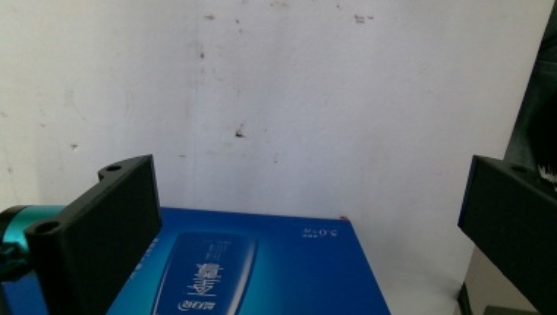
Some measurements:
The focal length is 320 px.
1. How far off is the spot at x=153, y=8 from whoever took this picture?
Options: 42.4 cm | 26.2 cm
26.2 cm
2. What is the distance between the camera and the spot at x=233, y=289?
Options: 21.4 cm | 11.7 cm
21.4 cm
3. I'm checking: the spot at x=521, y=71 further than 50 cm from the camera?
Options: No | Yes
No
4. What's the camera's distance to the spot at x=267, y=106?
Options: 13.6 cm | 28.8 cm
28.8 cm
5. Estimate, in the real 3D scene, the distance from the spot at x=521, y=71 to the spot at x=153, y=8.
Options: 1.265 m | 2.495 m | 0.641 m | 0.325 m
0.325 m
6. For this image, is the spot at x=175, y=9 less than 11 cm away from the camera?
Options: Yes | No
No
